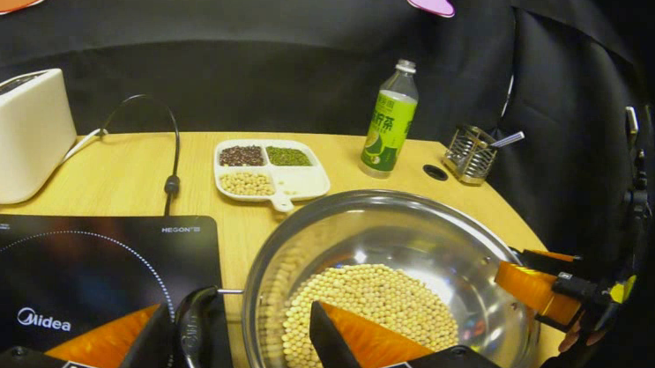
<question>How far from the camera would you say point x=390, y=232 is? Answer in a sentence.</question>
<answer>The camera sees point x=390, y=232 at a depth of 0.265 m.</answer>
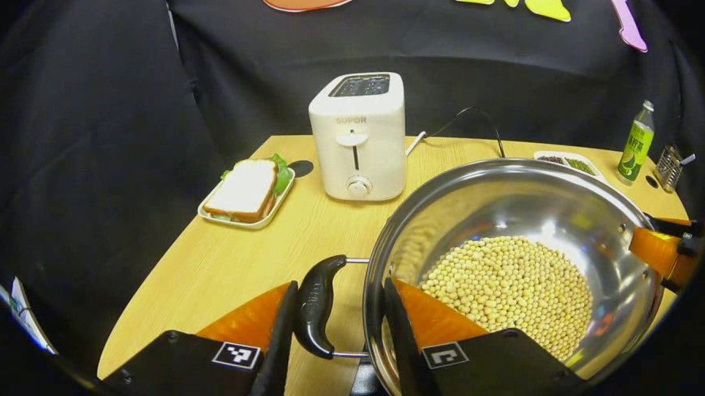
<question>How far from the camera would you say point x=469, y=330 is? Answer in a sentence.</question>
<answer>The camera sees point x=469, y=330 at a depth of 0.083 m.</answer>
